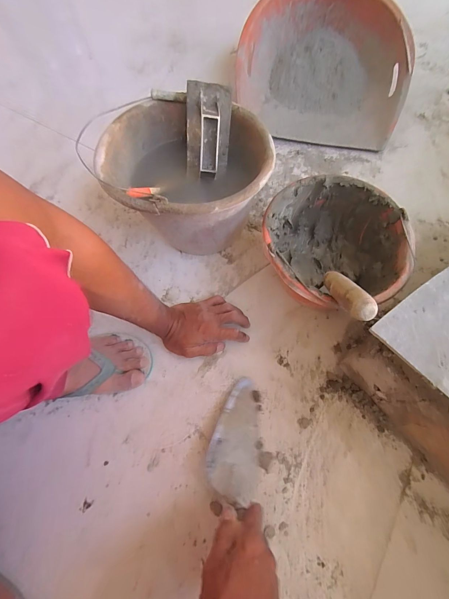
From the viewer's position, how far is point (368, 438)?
1.502 feet

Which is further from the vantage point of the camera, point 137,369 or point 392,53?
point 392,53

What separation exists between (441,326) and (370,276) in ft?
0.561

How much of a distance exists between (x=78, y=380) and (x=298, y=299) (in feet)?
1.336

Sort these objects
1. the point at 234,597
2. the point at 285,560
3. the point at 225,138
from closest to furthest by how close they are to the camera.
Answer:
the point at 234,597
the point at 285,560
the point at 225,138

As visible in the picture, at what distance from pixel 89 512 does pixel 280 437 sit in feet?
1.028

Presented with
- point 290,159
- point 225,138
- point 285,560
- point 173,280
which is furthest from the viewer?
point 290,159

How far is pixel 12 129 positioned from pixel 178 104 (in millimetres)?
639

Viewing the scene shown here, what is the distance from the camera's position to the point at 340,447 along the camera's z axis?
45.9 cm

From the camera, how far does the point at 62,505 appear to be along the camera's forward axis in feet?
1.576

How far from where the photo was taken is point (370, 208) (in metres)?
0.480

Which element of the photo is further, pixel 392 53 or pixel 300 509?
pixel 392 53

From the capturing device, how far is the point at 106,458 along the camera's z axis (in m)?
0.492

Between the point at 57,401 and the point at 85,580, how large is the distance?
0.257m

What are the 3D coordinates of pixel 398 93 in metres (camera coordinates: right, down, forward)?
(0.449, -0.529, 0.650)

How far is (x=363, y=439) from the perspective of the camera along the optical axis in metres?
0.458

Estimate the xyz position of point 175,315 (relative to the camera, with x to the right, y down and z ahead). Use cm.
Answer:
(-8.5, 2.7, 52.3)

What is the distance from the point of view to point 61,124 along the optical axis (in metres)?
0.786

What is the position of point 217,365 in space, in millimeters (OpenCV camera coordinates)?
(-8, 120, 526)

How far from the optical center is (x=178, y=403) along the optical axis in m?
0.509

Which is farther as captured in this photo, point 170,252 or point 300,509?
point 170,252

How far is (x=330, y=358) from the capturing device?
0.507 metres

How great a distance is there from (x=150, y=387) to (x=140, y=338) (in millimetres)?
93
